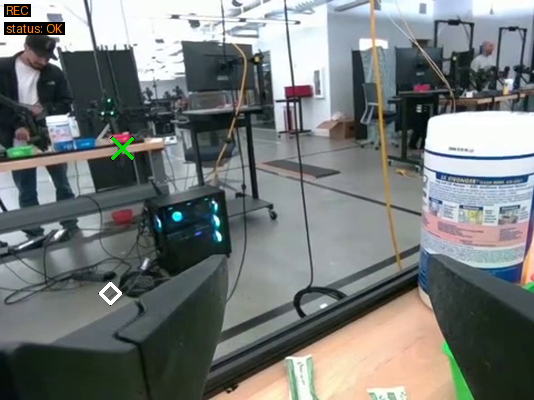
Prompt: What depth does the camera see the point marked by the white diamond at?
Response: 1.89 m

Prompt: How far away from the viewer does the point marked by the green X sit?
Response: 1.58 m

